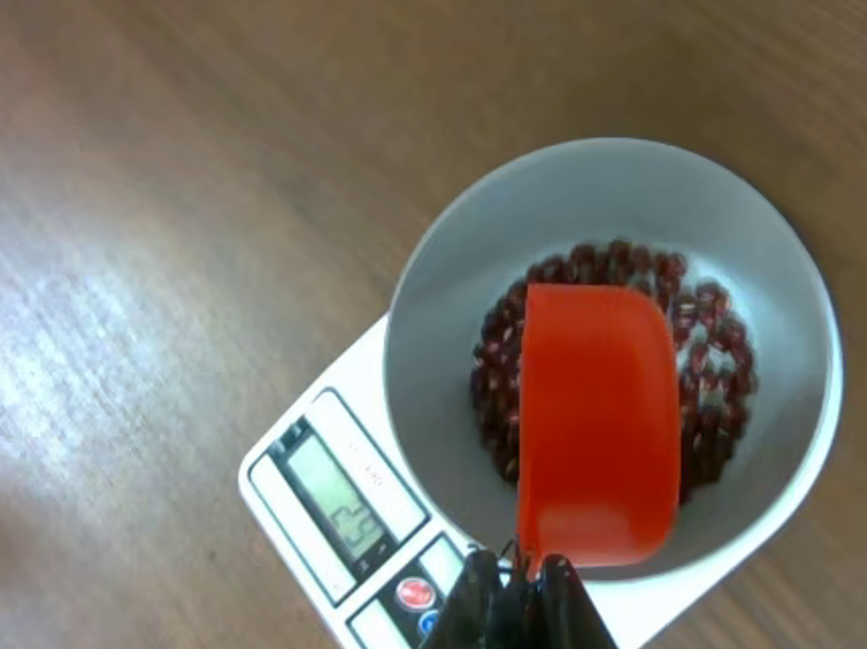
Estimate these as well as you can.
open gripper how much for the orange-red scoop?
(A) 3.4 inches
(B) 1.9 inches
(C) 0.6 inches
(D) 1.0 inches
(D) 1.0 inches

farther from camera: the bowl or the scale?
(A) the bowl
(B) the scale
(B) the scale

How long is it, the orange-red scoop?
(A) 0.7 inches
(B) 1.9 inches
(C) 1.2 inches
(B) 1.9 inches

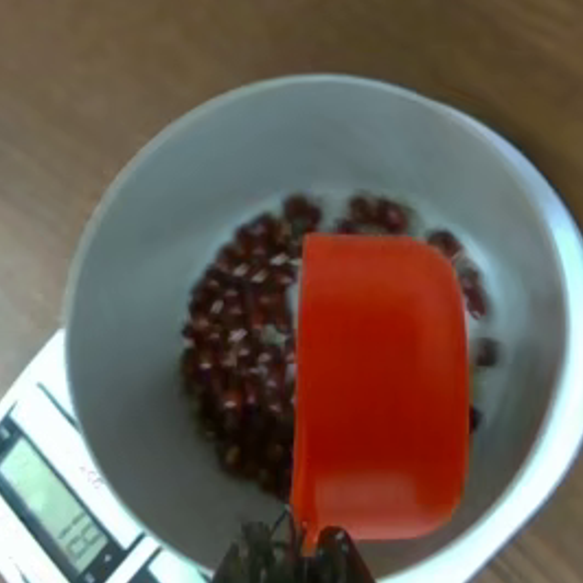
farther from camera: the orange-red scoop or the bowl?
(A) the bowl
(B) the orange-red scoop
(A) the bowl

